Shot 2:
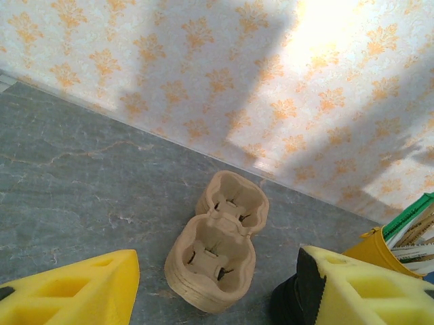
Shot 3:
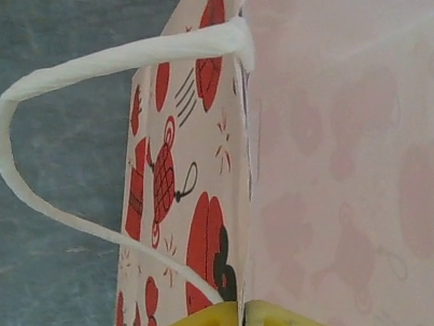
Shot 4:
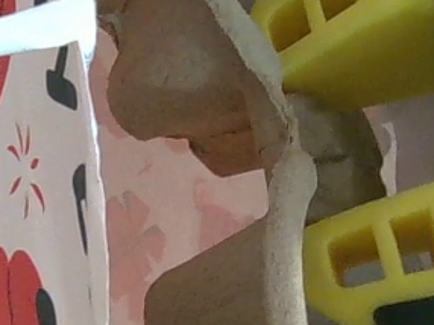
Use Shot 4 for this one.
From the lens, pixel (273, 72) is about 11.8 centimeters away.
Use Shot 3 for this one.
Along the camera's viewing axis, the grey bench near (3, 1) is 33.2 centimeters out.
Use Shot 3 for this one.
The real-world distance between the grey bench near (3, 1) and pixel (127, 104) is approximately 11.9 centimeters.
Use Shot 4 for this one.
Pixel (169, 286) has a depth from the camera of 13.4 centimeters.
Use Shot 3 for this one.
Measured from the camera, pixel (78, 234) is 33.2 centimeters away.
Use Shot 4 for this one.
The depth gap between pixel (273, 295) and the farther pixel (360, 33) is 3.6 centimeters.
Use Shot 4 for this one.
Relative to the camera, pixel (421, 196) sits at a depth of 11.5 centimeters.
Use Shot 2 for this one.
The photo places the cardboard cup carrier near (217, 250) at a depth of 38.8 centimeters.
